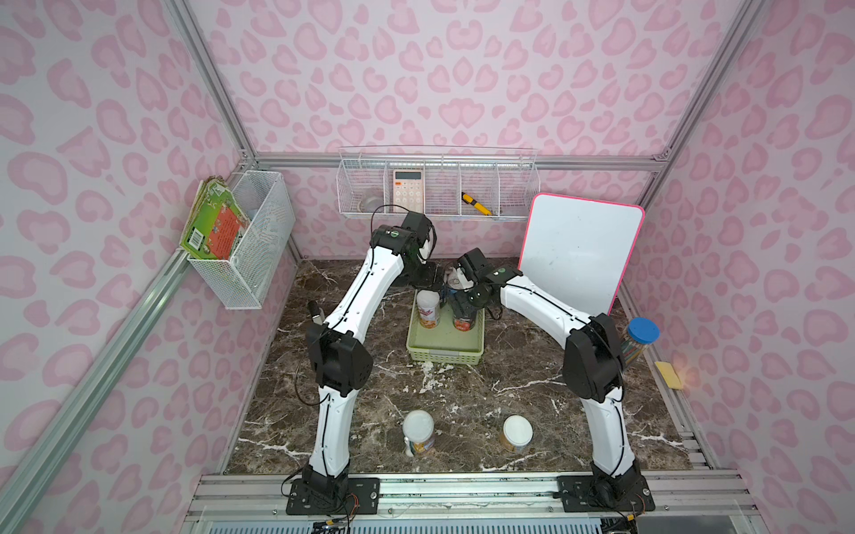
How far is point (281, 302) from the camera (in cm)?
116.1
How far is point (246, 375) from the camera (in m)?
0.967
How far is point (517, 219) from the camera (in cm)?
97.0
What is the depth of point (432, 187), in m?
1.023
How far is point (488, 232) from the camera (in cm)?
119.6
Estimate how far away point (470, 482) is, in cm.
77.7
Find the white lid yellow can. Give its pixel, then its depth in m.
(418, 425), 0.717 m
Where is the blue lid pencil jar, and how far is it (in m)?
(642, 332), 0.796 m
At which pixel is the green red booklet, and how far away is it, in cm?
(216, 221), 74.4 cm
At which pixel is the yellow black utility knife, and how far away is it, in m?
(467, 199), 1.003 m
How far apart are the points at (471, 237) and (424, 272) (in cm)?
46.4
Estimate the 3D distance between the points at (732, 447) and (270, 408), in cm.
115.5
